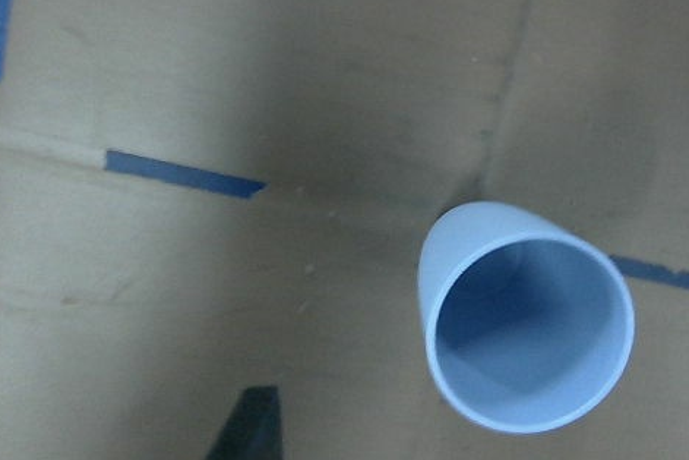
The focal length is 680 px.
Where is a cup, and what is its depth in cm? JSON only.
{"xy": [527, 308], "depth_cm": 32.6}
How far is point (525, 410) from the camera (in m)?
0.261
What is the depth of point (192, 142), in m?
0.324
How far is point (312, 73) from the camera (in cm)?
32.7
